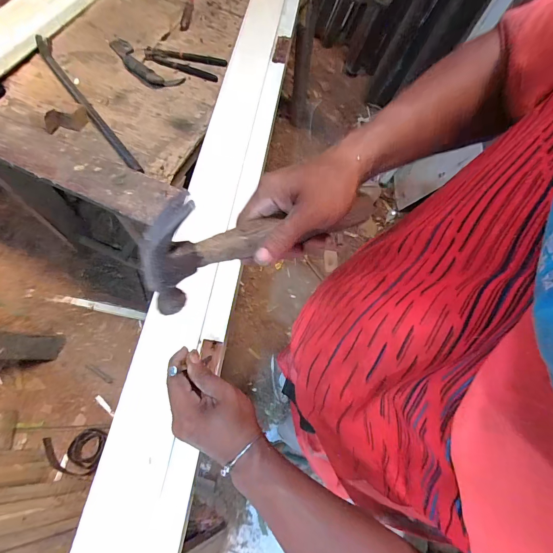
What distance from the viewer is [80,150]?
0.693 m

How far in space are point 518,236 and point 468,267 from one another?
3.3 cm

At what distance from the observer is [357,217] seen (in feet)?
1.130

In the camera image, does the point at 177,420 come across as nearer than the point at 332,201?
No

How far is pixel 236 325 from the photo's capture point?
50.16 inches

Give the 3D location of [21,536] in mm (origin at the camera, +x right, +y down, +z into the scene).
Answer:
(-523, 533, 654)

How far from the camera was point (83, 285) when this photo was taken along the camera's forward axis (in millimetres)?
1227

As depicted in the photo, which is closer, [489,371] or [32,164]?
[489,371]

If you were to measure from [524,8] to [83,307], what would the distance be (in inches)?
54.50

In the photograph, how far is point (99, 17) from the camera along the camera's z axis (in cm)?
90.3

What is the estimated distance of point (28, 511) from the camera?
736 mm

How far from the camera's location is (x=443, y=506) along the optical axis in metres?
0.195

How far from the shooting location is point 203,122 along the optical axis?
30.29 inches

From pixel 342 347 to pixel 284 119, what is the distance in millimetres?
1531

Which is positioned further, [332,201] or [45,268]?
[45,268]

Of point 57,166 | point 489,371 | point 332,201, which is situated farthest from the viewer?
point 57,166

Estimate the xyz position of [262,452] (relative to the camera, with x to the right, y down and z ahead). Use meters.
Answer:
(-0.014, 0.185, 0.334)

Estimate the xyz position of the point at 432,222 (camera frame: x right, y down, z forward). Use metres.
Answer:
(0.122, -0.042, 0.250)

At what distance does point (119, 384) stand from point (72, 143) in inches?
32.61

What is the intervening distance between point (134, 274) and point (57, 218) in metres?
0.334

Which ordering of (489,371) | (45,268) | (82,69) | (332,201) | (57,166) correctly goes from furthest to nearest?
(45,268)
(82,69)
(57,166)
(332,201)
(489,371)

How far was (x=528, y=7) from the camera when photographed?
27.7cm

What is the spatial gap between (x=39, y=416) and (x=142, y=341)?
808 mm
